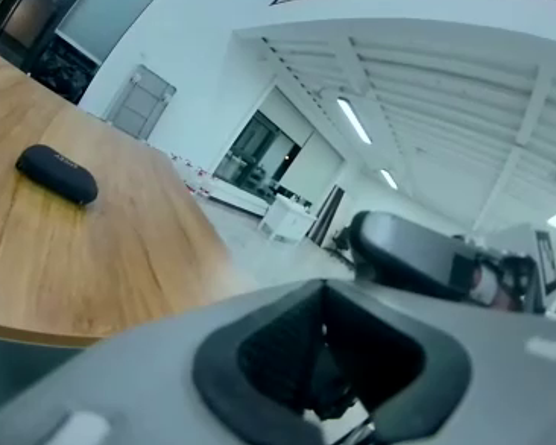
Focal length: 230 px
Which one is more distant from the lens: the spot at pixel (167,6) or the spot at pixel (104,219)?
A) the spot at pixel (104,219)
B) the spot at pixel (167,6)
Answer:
B) the spot at pixel (167,6)
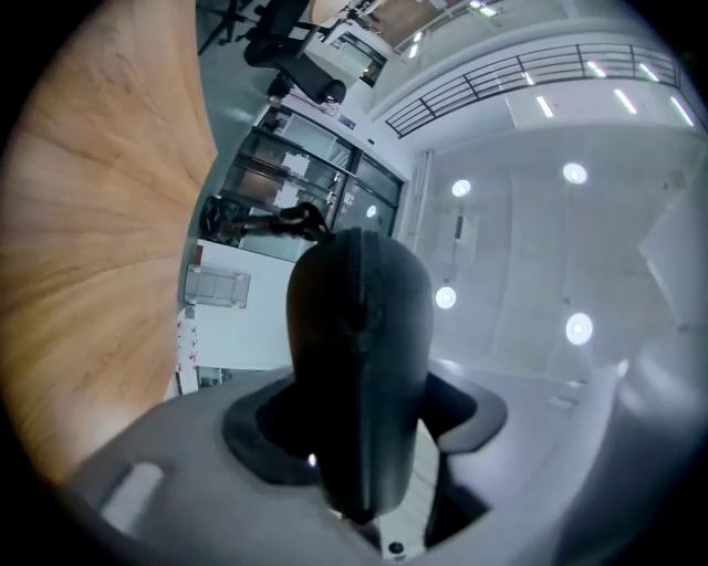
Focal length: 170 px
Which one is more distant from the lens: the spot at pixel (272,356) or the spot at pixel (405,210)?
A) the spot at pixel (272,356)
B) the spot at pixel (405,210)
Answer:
B) the spot at pixel (405,210)
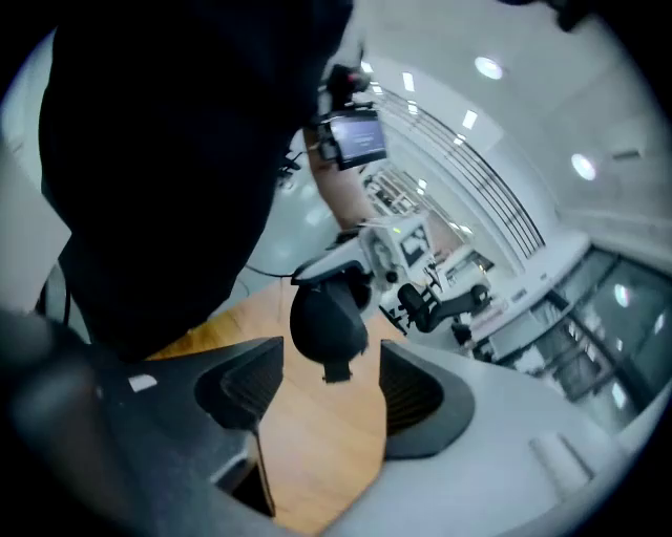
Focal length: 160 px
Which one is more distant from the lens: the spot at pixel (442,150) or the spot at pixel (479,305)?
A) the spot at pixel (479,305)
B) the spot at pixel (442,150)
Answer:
B) the spot at pixel (442,150)
